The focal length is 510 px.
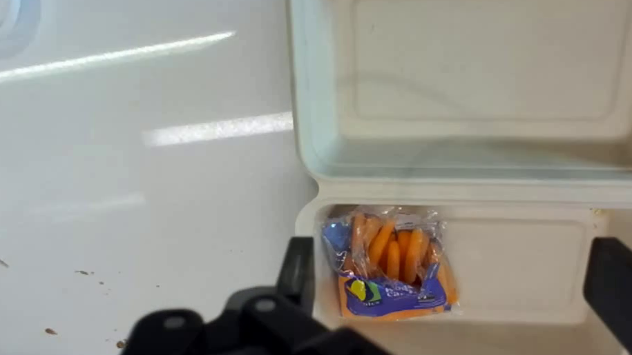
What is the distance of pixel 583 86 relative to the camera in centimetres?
30.5

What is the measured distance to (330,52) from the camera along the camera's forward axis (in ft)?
1.063

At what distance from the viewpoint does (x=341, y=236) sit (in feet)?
1.162

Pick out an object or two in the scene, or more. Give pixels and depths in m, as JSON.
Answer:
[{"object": "open beige two-part container", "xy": [515, 267], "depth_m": 0.369}, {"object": "purple label", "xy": [396, 301], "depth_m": 0.362}]

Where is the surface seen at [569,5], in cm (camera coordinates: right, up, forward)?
(14.8, 10.0, 29.1)

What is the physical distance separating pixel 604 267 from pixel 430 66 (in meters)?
0.200

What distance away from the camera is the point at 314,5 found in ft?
1.015

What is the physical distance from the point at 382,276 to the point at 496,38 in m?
0.174

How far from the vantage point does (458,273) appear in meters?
0.379

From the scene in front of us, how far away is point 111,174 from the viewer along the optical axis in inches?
15.55

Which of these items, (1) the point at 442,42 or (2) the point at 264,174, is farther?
(2) the point at 264,174

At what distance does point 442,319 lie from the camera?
396 mm

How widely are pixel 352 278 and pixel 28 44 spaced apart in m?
0.272

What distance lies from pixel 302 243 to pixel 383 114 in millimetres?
200

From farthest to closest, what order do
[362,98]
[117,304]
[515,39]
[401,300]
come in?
[117,304], [401,300], [362,98], [515,39]

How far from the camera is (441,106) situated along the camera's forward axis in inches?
12.76

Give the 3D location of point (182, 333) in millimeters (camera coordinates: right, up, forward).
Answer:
(-27, -32, 104)

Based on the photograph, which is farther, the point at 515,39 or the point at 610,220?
the point at 610,220
